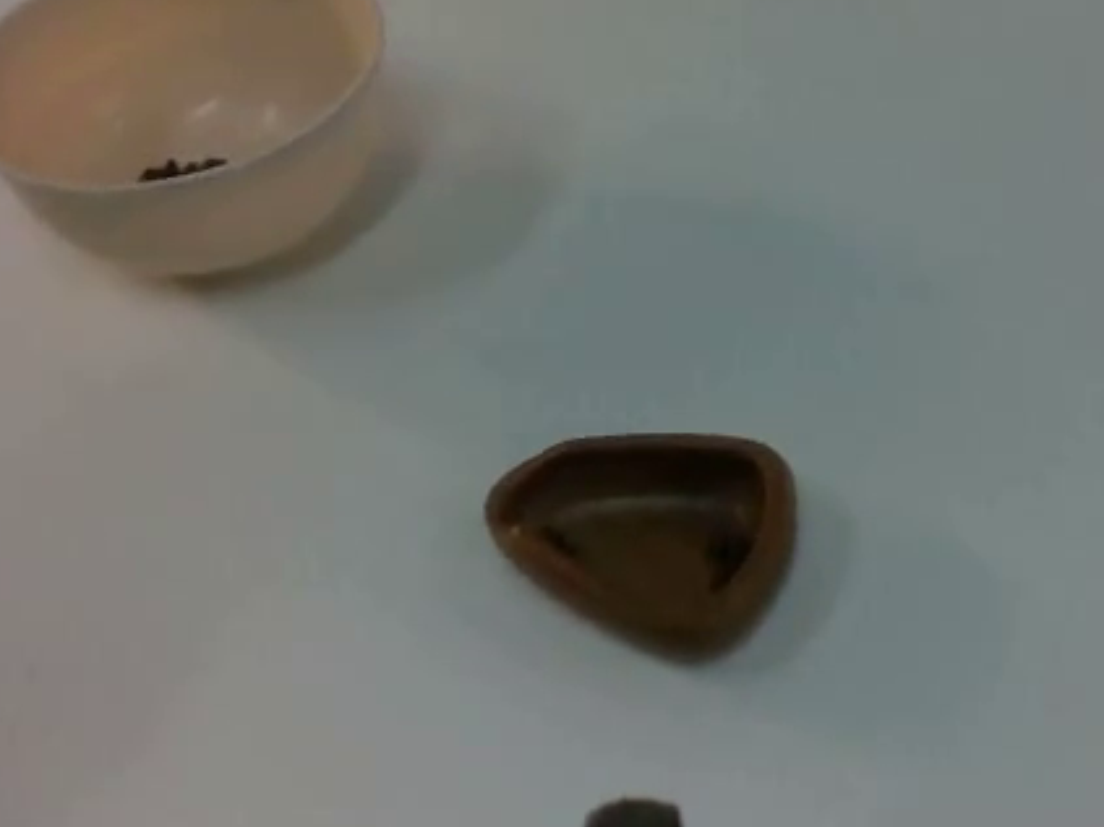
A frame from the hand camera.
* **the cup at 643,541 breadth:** 8.9 cm
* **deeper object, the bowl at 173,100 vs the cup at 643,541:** the bowl
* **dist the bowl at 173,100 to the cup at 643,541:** 28.2 cm
